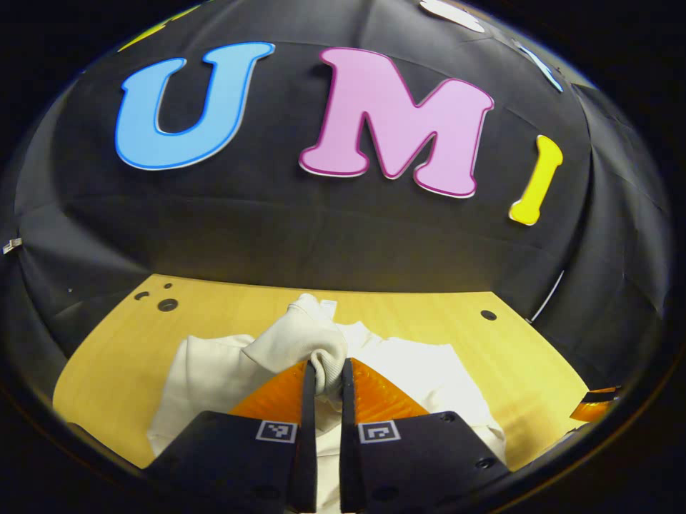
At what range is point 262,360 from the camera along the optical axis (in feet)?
0.47

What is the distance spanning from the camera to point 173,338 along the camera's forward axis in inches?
12.72

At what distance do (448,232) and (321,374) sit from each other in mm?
487

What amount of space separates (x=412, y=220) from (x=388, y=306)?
241mm

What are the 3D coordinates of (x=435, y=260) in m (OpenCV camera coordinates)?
(0.238, 0.010, 0.555)

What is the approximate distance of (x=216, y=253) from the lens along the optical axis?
17.98 inches

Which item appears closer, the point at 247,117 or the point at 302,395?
the point at 302,395

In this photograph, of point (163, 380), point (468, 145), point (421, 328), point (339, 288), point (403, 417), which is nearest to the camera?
point (403, 417)

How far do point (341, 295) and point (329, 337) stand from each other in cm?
42.7

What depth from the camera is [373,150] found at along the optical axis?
0.37 metres

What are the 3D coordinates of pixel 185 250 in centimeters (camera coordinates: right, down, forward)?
(-36.2, -2.0, 43.7)

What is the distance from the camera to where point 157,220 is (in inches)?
14.69

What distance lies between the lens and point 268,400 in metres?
0.08

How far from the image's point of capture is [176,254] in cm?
43.9

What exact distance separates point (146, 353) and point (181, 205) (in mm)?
338

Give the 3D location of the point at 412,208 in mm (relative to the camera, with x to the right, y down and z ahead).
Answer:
(146, -114, 453)

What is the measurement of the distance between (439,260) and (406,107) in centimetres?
41.5

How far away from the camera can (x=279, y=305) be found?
49.3 centimetres

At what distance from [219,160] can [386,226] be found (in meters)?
0.37

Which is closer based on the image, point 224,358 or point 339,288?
point 224,358

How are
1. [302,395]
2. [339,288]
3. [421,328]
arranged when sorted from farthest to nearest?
[339,288], [421,328], [302,395]

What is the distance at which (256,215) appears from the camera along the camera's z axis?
41.7 centimetres

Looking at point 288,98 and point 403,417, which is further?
point 288,98
